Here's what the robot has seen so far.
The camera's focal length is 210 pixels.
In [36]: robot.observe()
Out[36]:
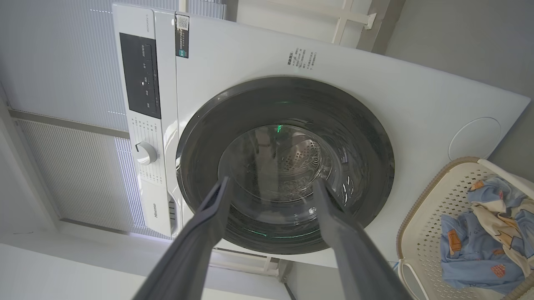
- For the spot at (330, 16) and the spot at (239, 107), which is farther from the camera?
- The spot at (330, 16), I'd say.
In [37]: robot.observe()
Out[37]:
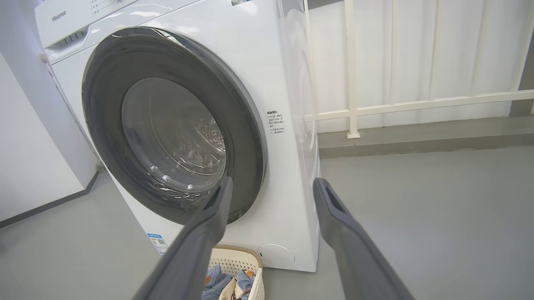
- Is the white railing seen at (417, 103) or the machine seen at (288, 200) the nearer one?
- It's the machine.
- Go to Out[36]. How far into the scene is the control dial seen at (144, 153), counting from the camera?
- Depth: 438 mm.
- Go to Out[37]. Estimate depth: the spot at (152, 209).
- It's 550 mm away.
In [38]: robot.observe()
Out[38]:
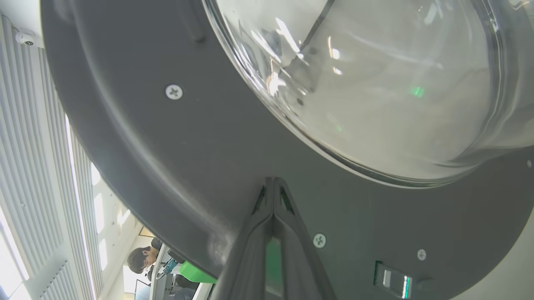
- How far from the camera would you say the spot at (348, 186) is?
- Depth: 111 mm.
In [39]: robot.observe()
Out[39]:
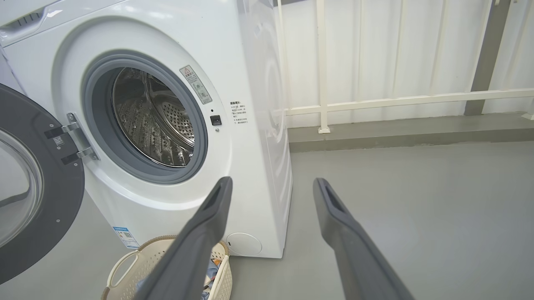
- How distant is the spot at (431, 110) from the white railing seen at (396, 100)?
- The distance is about 291 mm.
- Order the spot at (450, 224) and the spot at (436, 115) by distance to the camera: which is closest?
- It looks like the spot at (450, 224) is nearer.
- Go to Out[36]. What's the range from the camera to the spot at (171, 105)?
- Looks like 386 mm.
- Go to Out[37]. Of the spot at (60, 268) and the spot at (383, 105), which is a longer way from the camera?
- I'd go with the spot at (383, 105).
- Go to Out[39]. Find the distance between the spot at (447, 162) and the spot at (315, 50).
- About 806 mm apart.
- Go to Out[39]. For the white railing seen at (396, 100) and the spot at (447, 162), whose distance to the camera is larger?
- The white railing seen at (396, 100) is the farther one.
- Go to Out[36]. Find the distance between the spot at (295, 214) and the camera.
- Roughly 529 mm from the viewpoint.
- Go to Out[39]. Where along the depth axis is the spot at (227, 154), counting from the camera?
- The camera is 455 mm from the spot at (227, 154).
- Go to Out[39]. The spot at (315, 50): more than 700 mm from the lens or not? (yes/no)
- Yes.
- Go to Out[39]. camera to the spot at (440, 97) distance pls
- It's about 1022 mm away.
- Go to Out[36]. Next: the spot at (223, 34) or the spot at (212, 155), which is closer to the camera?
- It's the spot at (223, 34).
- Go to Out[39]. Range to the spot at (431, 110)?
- I'd estimate 1157 mm.
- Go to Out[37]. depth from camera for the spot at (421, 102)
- Its depth is about 1005 mm.
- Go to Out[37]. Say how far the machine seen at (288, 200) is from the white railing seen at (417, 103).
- Approximately 960 mm.
